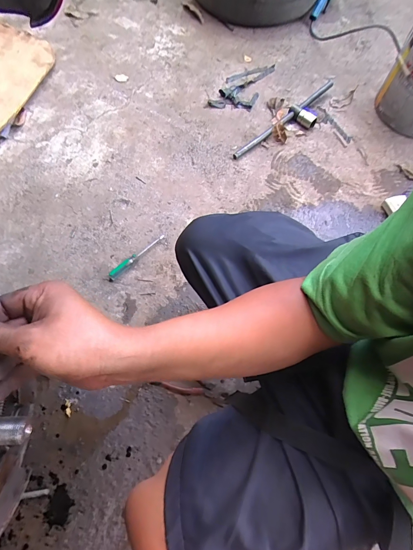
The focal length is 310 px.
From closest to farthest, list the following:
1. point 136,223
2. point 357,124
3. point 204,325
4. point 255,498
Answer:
point 204,325 < point 255,498 < point 136,223 < point 357,124

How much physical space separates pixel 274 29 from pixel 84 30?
29.03 inches

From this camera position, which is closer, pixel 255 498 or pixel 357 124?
pixel 255 498

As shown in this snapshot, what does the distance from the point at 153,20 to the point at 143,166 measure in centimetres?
72.4

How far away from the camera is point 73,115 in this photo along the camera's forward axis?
1.019 meters

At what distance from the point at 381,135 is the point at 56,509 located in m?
1.376

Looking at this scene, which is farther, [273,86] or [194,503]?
[273,86]

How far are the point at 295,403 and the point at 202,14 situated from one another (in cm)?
145.9

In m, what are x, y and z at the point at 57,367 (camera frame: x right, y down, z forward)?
(-0.107, 0.066, 0.218)

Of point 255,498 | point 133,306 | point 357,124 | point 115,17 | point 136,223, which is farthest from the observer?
point 115,17

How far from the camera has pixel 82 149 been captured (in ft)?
3.197

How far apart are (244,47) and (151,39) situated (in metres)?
0.361

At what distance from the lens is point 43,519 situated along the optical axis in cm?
62.3

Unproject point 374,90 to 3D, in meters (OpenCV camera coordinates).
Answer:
(0.601, -0.663, 1.097)

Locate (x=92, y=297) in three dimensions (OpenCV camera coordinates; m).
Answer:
(-0.297, 0.057, 0.793)

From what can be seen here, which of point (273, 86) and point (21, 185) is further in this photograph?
point (273, 86)

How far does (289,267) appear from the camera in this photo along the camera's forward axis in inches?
17.99

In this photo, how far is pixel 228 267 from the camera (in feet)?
1.606

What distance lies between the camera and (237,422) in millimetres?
399

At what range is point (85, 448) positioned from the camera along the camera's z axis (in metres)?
0.666

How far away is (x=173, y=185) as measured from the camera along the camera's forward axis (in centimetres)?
93.1

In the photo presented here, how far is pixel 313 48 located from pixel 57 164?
1.044 metres

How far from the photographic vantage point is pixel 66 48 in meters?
1.140
